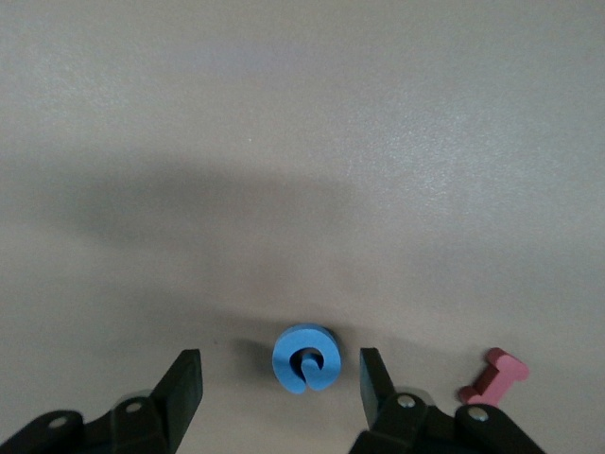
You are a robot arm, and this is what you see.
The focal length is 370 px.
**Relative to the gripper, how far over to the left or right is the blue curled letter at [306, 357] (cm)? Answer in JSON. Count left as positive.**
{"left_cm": -1.2}

